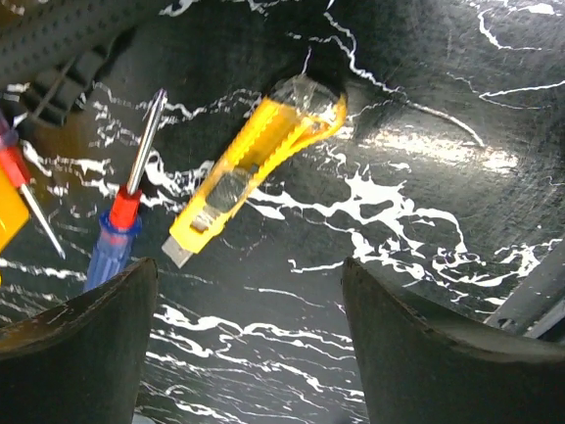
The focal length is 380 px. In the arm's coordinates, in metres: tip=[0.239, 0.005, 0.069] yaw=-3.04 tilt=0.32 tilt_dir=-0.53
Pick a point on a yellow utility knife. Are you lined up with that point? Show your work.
Yellow utility knife: pixel (303, 112)
Spot straight below the gripper: (284, 183)
Error right in the image: about 0.009 m
Error up in the image: about 0.044 m
Image right, in the arm's axes = (cos(yaw), sin(yaw)) = (cos(-3.04), sin(-3.04)) = (-0.995, -0.101)
Image up, in the arm's axes = (-sin(yaw), cos(yaw)) = (0.101, -0.995)
Move = error right * image right + error up * image up = 0.009 * (-0.995, -0.101) + 0.044 * (0.101, -0.995) = (-0.005, -0.045) m
Target = tip + move = (0.239, 0.005) + (-0.005, -0.045) = (0.234, -0.040) m
Distance to move = sqrt((-0.005)^2 + (-0.045)^2) = 0.045 m
Lined up (within 0.02 m)? 0.045 >= 0.02, so no
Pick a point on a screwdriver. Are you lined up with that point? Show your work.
Screwdriver: pixel (119, 222)
Spot straight below the gripper: (284, 183)
Error right in the image: about -0.089 m
Error up in the image: about -0.027 m
Image right, in the arm's axes = (cos(yaw), sin(yaw)) = (cos(-3.04), sin(-3.04)) = (-0.995, -0.101)
Image up, in the arm's axes = (-sin(yaw), cos(yaw)) = (0.101, -0.995)
Move = error right * image right + error up * image up = -0.089 * (-0.995, -0.101) + (-0.027) * (0.101, -0.995) = (0.086, 0.036) m
Target = tip + move = (0.239, 0.005) + (0.086, 0.036) = (0.325, 0.041) m
Distance to move = sqrt(0.086^2 + 0.036^2) = 0.093 m
Lined up (within 0.02 m)? 0.093 >= 0.02, so no
